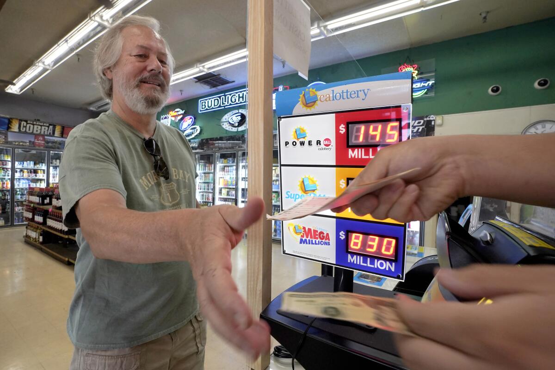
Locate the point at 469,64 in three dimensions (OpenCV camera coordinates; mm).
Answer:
(3261, -2042, 4641)

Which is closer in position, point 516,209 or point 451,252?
point 451,252

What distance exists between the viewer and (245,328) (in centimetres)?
34

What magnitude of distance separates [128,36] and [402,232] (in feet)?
4.73

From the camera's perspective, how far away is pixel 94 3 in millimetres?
4152

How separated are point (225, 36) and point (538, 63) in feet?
16.8

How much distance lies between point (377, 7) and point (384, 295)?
3.98m

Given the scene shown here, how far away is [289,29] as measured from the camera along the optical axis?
1062mm

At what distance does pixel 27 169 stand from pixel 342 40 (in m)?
10.2

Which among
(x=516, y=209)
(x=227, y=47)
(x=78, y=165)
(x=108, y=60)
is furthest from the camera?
(x=227, y=47)

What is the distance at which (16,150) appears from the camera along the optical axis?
8375mm

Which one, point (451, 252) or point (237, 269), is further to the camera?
point (237, 269)

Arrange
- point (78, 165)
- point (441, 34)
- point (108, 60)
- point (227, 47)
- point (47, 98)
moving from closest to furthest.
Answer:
point (78, 165) < point (108, 60) < point (441, 34) < point (227, 47) < point (47, 98)

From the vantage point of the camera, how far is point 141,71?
1.25m

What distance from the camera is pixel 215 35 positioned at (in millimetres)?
5055

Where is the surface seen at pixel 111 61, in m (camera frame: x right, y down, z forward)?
(-0.78, -0.58, 1.27)

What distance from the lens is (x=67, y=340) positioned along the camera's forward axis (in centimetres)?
285

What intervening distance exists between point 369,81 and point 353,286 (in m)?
0.82

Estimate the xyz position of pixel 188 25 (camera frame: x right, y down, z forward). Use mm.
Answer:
(-1538, -2746, 4688)

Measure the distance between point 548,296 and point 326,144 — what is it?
0.86 m

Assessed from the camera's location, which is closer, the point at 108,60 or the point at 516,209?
the point at 108,60

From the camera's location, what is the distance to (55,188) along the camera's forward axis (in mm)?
6152

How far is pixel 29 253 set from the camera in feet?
18.9
